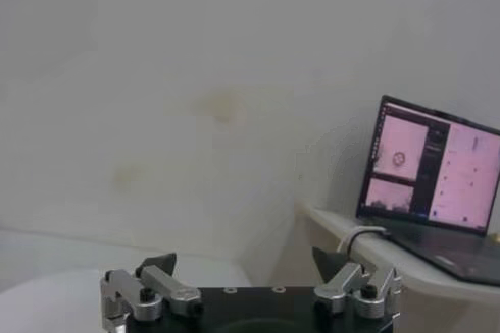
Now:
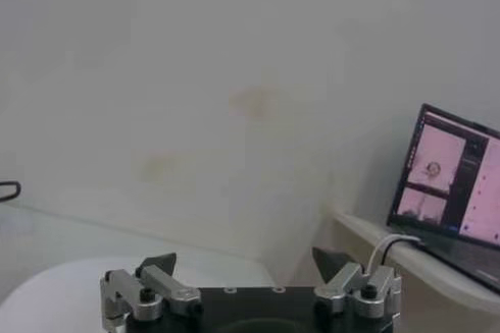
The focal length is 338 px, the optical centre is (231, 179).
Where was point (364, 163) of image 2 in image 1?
[332, 157]
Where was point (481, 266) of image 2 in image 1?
[443, 251]
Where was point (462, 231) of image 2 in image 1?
[431, 217]
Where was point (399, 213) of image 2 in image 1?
[367, 204]
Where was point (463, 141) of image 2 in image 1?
[425, 128]
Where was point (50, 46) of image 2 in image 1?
[5, 63]
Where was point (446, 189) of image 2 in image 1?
[412, 177]
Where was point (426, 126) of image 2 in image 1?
[387, 117]
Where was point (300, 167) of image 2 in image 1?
[268, 166]
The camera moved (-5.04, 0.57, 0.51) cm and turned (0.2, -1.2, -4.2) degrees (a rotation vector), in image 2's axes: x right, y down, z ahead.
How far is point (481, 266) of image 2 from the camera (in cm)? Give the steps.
Same point in image 1: (443, 251)
Lens distortion: small
With the camera's turn undone = (443, 251) rotated by (-0.2, 1.2, 4.2) degrees = (447, 269)
Shift in x = 447 − 481 = -34 px
Pixels from centre = 447 − 231 = 216 px
Depth = (focal length × move right − pixels from centre × move ahead) / shift = (338 × (-5.04) − 216 × 0.51) / (-34) = (-1703.52 − 110.16) / (-34) = -1813.68 / (-34) = 53.3 cm
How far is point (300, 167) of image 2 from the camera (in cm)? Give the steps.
Same point in image 1: (268, 166)
Lens distortion: small
With the camera's turn undone = (268, 166) rotated by (-0.2, 1.2, 4.2) degrees = (276, 170)
Shift in x = 276 − 300 = -24 px
Pixels from centre = 276 − 231 = 45 px
Depth = (focal length × move right − pixels from centre × move ahead) / shift = (338 × (-5.04) − 45 × 0.51) / (-24) = (-1703.52 − 22.95) / (-24) = -1726.47 / (-24) = 71.9 cm
